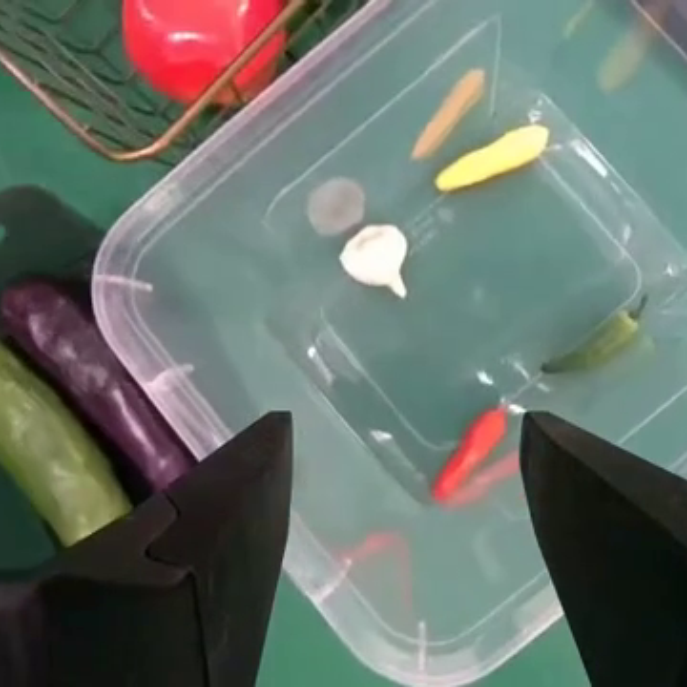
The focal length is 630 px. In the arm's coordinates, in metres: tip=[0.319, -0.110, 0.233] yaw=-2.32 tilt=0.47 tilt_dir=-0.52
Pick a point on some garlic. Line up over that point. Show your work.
Garlic: at (374, 256)
Where the gripper would land: (434, 417)
Offset right in the image ≈ -0.031 m
Offset up in the image ≈ 0.085 m
Image right, in the arm's axes = (cos(yaw), sin(yaw)) = (cos(-2.32), sin(-2.32)) = (-0.681, -0.732)
Image up, in the arm's axes = (-sin(yaw), cos(yaw)) = (0.732, -0.681)
Move = offset right × image right + offset up × image up = -0.031 × (-0.681, -0.732) + 0.085 × (0.732, -0.681) = (0.083, -0.035) m
Goal = tip + move = (0.319, -0.110) + (0.083, -0.035) = (0.402, -0.145) m
Length of the move = √(0.083² + (-0.035)²) = 0.090 m
Already lined up (within 0.02 m)? 0.090 ≥ 0.02, so no
